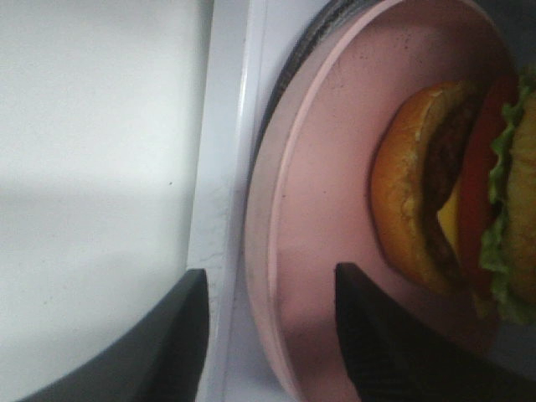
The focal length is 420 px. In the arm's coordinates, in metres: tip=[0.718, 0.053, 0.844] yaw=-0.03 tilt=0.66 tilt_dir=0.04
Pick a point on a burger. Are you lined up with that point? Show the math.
Burger: at (453, 175)
Where the gripper would land if it went straight down: (254, 284)
Gap right in the image ≈ 0.091 m
Gap up in the image ≈ 0.020 m
Image right, in the arm's axes = (cos(yaw), sin(yaw)) = (cos(-0.03), sin(-0.03)) = (1.000, -0.030)
Image up, in the arm's axes = (-sin(yaw), cos(yaw)) = (0.030, 1.000)
Move = gap right * image right + gap up * image up = 0.091 * (1.000, -0.030) + 0.020 * (0.030, 1.000) = (0.092, 0.017) m
Target = tip + move = (0.718, 0.053) + (0.092, 0.017) = (0.810, 0.070) m
Distance to move = sqrt(0.092^2 + 0.017^2) = 0.094 m
Lined up (within 0.02 m)? 0.094 >= 0.02, so no
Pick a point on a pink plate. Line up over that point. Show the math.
Pink plate: at (307, 217)
Where the gripper would land if it went straight down: (254, 284)
Gap right in the image ≈ 0.051 m
Gap up in the image ≈ -0.001 m
Image right, in the arm's axes = (cos(yaw), sin(yaw)) = (cos(-0.03), sin(-0.03)) = (1.000, -0.030)
Image up, in the arm's axes = (-sin(yaw), cos(yaw)) = (0.030, 1.000)
Move = gap right * image right + gap up * image up = 0.051 * (1.000, -0.030) + (-0.001) * (0.030, 1.000) = (0.051, -0.003) m
Target = tip + move = (0.718, 0.053) + (0.051, -0.003) = (0.769, 0.050) m
Distance to move = sqrt(0.051^2 + (-0.003)^2) = 0.051 m
Lined up before moving (within 0.02 m)? 0.051 >= 0.02, so no
